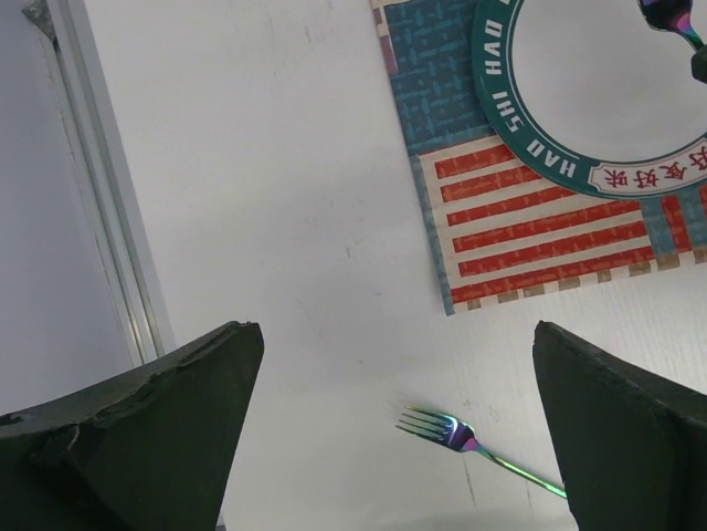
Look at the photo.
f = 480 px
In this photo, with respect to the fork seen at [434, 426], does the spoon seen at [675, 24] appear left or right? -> Right.
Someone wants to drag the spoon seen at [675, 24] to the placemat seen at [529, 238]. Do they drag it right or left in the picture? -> Left.
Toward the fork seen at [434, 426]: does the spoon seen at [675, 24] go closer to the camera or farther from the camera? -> Farther.
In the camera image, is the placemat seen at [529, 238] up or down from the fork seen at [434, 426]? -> Up.
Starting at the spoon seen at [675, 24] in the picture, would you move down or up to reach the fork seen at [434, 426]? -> Down.
